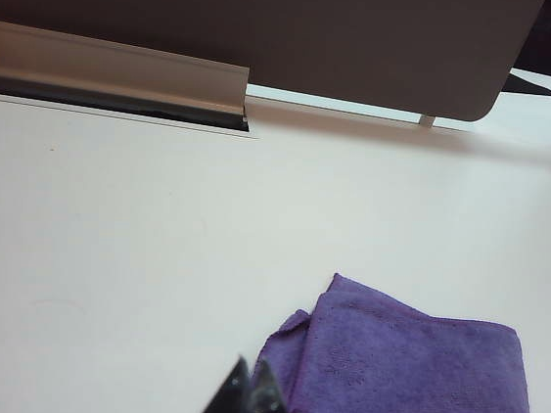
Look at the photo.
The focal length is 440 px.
The camera sees point (483, 66) at a depth of 26.7 inches.
Point (275, 188) is at a depth of 18.0 inches.
Between point (331, 164) and point (389, 328), the more distant from the lens is point (331, 164).
Measured from the camera, point (514, 297) is 15.1 inches away.
From where the picture was taken, point (38, 63) is about 23.1 inches away.
Point (514, 297) and point (275, 188) sit about 9.5 inches from each other.
The z-distance from the camera to point (192, 247) is 13.8 inches.
The real-world distance between point (483, 66) and point (38, 63) is approximately 25.1 inches.
